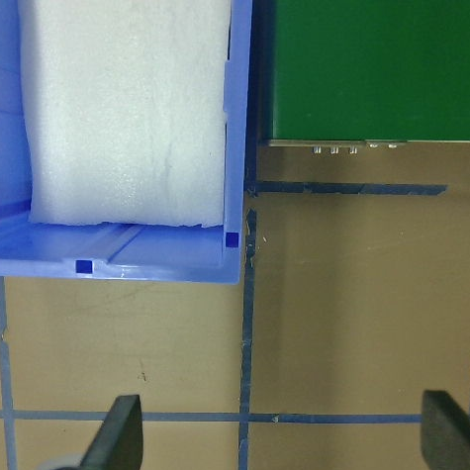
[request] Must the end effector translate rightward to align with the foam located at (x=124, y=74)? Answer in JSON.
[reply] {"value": false}
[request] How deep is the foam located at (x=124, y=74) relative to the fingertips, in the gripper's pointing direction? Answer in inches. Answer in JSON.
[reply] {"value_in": 9.3}
